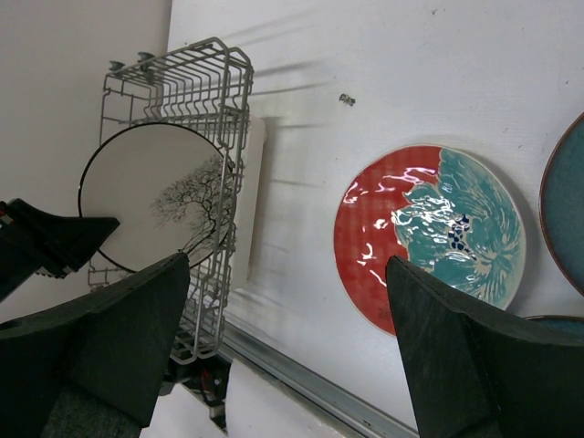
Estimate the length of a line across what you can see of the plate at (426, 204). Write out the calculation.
Actual size ≈ 21.0 cm
Opposite edges: (335, 254), (517, 213)
Apparent size = sqrt((517 - 335)^2 + (254 - 213)^2) = 187 px
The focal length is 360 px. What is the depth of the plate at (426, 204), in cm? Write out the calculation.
Depth = focal length * actual size / apparent size = 360 * 21.0 / 187 = 40.4 cm
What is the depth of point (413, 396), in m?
0.112
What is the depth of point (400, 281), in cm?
12.8
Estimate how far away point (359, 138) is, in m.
0.470
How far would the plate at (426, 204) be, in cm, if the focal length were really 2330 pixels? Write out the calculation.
Depth = focal length * actual size / apparent size = 2330 * 21.0 / 187 = 261.7 cm
